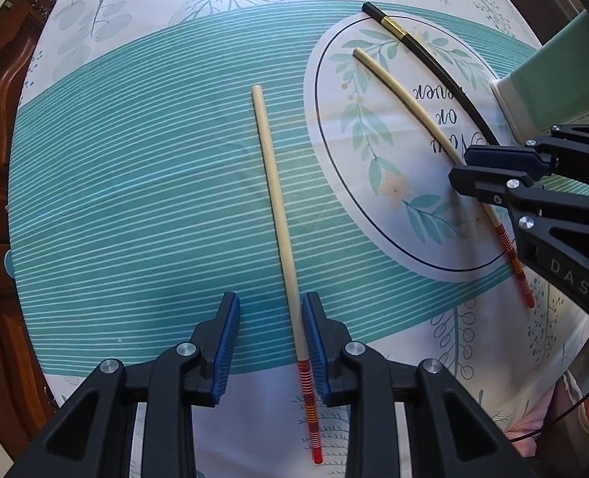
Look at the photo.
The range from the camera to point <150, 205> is 125 mm.
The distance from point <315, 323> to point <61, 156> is 189 mm.
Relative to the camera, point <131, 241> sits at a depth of 124 mm.
